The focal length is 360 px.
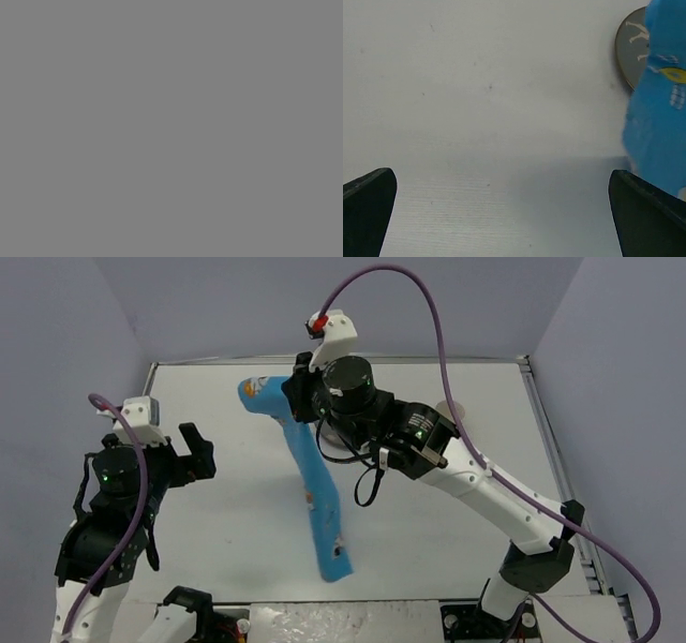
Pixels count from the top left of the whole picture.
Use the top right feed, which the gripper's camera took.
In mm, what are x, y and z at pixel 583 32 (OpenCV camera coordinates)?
(114, -158, 597)

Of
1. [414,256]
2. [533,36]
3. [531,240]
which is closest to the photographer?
[414,256]

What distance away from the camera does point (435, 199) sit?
450mm

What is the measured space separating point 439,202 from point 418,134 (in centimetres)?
9.7

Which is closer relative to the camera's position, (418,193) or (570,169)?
(418,193)

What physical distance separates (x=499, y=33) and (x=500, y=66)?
0.060 metres

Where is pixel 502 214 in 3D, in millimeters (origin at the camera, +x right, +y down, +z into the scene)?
(-15, 109, 455)

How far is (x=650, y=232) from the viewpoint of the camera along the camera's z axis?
0.104m

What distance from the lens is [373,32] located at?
535 millimetres

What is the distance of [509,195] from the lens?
0.467 metres

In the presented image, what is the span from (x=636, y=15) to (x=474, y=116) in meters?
0.330

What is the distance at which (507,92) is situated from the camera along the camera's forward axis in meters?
0.529

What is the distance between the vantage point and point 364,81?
50.2 centimetres

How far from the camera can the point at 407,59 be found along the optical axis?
1.726 feet

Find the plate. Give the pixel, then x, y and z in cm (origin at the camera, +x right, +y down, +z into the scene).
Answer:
[631,49], at (18.8, -12.7, 58.2)

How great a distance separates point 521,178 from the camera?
47.8cm

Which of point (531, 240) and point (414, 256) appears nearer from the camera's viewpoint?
point (414, 256)

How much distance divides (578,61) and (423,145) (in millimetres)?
273
